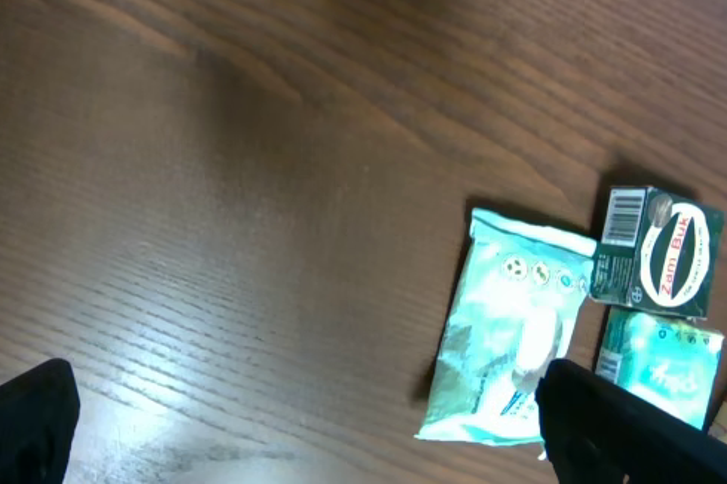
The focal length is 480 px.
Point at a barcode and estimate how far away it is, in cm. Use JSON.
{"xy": [628, 199], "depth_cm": 25.8}
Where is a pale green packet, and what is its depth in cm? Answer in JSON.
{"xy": [528, 267], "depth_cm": 24.4}
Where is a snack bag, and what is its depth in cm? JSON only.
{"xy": [660, 355], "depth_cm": 25.4}
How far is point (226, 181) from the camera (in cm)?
25.1
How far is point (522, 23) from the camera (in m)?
0.267
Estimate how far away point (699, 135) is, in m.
0.283
